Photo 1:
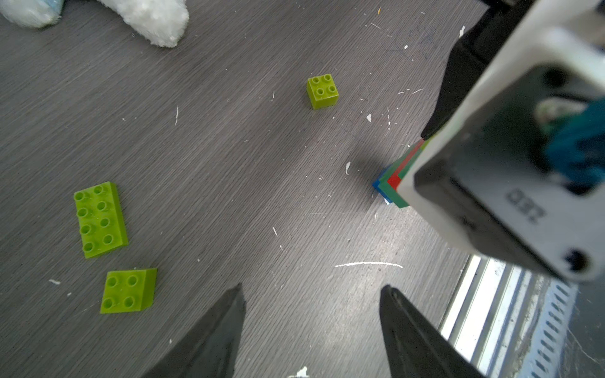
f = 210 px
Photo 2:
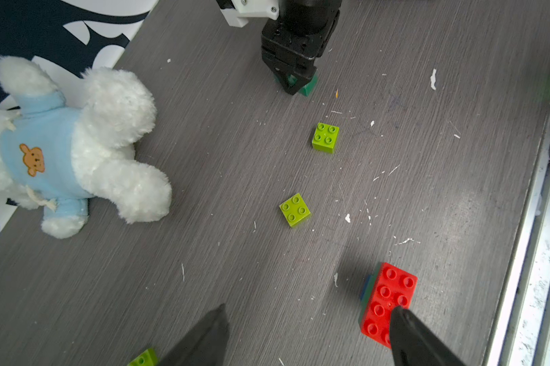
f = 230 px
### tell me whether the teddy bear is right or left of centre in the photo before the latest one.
left

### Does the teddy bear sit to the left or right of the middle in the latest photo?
left

